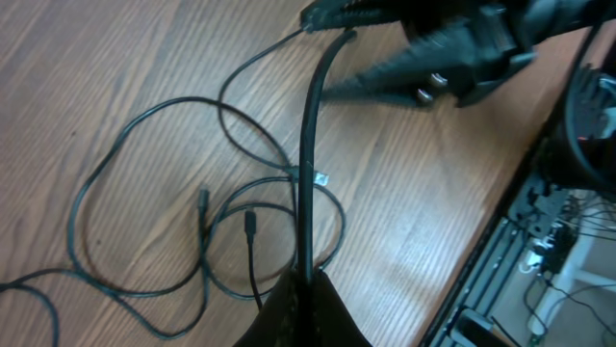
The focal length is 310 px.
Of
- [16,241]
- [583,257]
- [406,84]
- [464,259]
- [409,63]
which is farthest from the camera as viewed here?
[583,257]

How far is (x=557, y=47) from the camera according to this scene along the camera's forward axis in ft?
1.46

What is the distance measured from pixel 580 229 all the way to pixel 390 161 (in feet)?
5.49

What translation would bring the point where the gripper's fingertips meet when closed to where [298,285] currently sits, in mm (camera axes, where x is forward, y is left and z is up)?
(-12, 2, 4)

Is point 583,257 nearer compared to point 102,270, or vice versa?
point 102,270

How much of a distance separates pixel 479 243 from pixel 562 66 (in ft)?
0.94

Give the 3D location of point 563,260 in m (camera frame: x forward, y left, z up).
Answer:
(1.489, -1.224, -0.417)

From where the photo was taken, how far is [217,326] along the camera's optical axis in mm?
369

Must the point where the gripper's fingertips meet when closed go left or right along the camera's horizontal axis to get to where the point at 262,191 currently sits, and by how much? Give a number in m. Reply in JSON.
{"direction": "left", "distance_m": 0.055}

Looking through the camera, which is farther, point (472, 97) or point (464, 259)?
point (464, 259)

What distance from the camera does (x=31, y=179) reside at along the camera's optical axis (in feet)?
1.08

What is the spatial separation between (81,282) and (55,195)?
0.10 m

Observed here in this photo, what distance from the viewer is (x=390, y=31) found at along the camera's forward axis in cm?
39.8

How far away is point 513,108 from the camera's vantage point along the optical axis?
1.429ft

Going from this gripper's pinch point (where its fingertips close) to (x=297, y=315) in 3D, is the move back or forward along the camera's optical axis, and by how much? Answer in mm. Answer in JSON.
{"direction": "back", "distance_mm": 18}

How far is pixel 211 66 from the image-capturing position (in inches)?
14.13

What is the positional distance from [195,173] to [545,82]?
0.49 meters

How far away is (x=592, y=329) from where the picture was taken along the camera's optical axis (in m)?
1.43

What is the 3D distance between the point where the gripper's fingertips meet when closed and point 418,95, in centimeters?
15.3

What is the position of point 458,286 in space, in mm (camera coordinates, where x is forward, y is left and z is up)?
(418, -201, -152)

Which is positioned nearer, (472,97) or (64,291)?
(472,97)

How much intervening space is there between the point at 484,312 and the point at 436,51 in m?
0.39

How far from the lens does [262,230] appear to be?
0.38 metres

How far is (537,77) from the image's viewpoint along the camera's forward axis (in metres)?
0.44

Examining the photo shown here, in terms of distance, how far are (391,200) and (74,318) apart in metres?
0.39

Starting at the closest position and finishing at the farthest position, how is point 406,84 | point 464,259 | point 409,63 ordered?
point 409,63, point 406,84, point 464,259

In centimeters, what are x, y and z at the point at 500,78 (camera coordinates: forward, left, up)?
(17.3, -10.7, 5.3)
